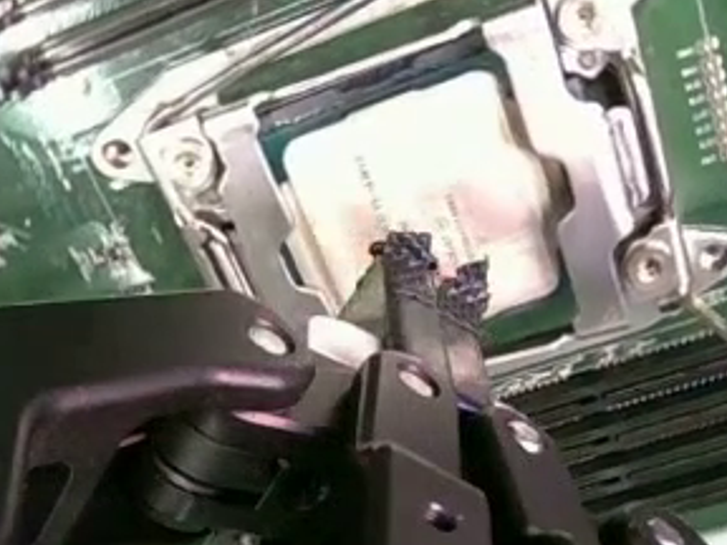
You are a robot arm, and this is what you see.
Point (x=349, y=455) — depth?
(1) 0.07 m (2) 0.05 m (3) 0.10 m
Answer:
3
Let me know the depth of the lowered cpu cover near (x=230, y=198).
(1) 0.18 m (2) 0.08 m (3) 0.04 m (4) 0.37 m
Answer:
1
Checking: how far is the lowered cpu cover near (x=230, y=198) from point (x=92, y=374)?
(1) 0.39 m (2) 0.18 m (3) 0.04 m (4) 0.09 m
Answer:
4
Which has the larger distance to the camera, point (x=155, y=468) or point (x=609, y=64)?
(1) point (x=609, y=64) (2) point (x=155, y=468)
Answer:
1
How far is point (x=379, y=326) from me, looking through this camera?
(1) 0.31 m (2) 0.14 m (3) 0.07 m
Answer:
2
What is the Euclidean distance between point (x=155, y=468) and point (x=349, y=455)?
Answer:
0.02 m
0.2 m — is point (x=92, y=374) closer than that to the camera?
(1) Yes (2) No
Answer:
1
